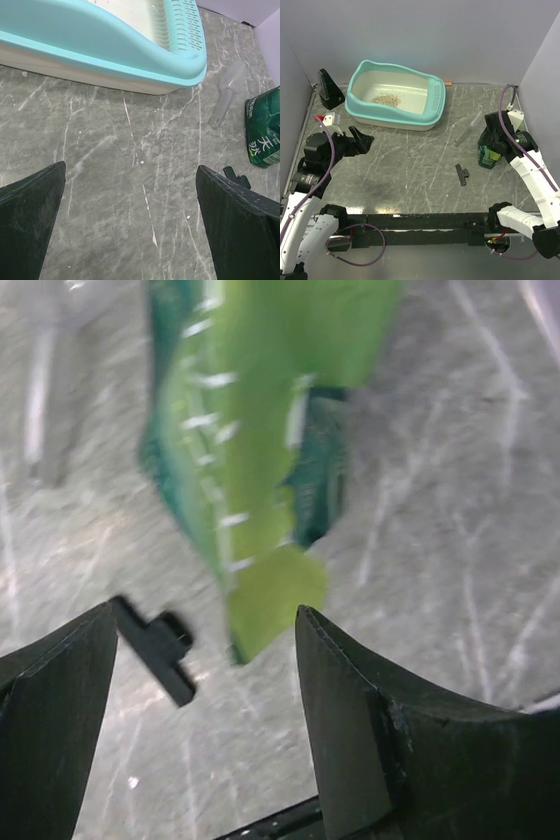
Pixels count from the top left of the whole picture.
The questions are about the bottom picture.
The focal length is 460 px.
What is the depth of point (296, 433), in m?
0.179
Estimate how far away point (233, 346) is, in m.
0.152
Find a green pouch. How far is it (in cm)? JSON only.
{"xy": [242, 420], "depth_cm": 16.0}
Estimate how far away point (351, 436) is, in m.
0.336
